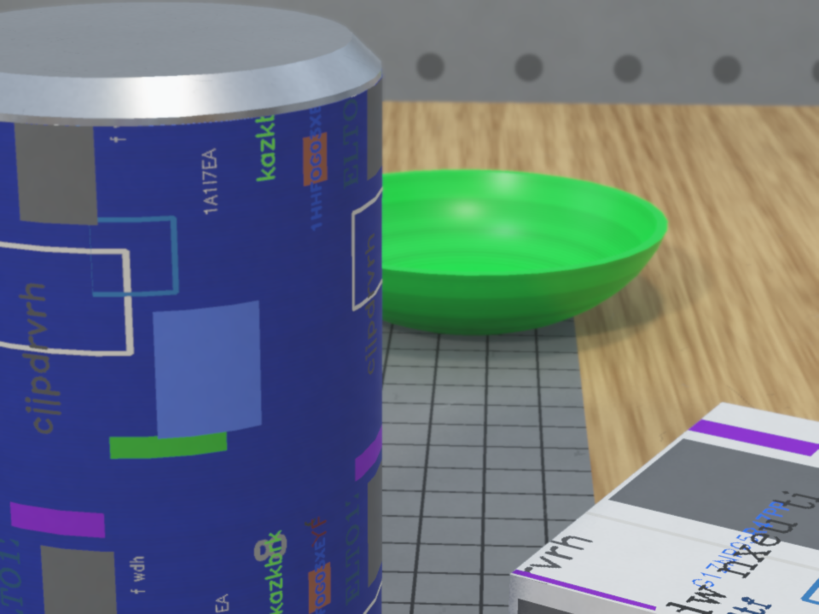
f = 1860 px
How far is the bowl @ <507, 240> from where the picture was taken in cm?
The depth is 56.1 centimeters.

Tell me the distance from the camera to the spot at pixel <405, 165>. (in cm)
Estimated at 69.0 centimeters.

From the camera's viewpoint, is the spot at pixel <395, 159> closer in than the spot at pixel <182, 117>?
No.

Estimate the camera's range to the spot at pixel <607, 66>. (in cm)
Estimated at 95.3 centimeters.

